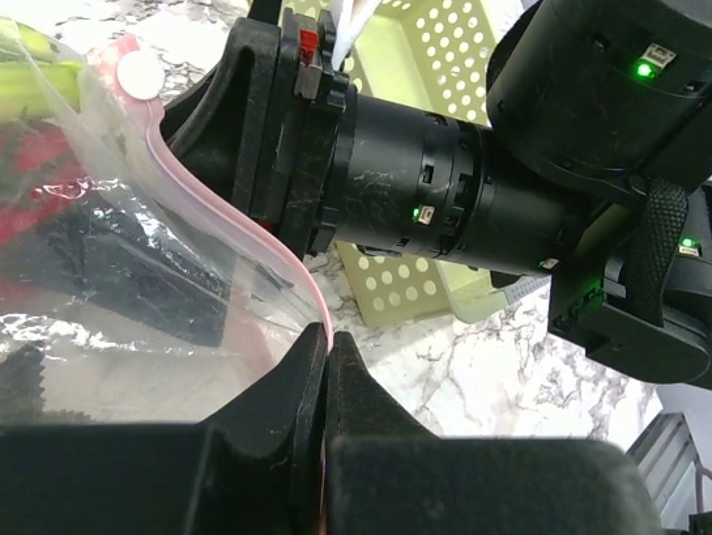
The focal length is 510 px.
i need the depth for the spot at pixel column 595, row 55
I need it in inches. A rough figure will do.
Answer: 5
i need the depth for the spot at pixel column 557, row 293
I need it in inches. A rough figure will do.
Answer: 8
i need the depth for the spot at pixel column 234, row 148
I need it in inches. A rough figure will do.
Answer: 6
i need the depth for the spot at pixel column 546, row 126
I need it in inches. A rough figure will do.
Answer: 6
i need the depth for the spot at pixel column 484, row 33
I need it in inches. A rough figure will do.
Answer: 18
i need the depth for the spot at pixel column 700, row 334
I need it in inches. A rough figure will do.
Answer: 7
